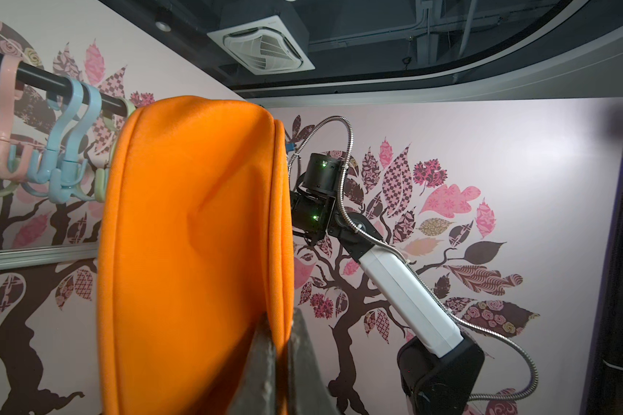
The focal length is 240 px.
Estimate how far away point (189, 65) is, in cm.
75.0
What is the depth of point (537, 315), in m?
0.601
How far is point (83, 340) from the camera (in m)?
0.627
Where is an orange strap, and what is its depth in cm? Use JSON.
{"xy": [197, 246], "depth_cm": 9.6}
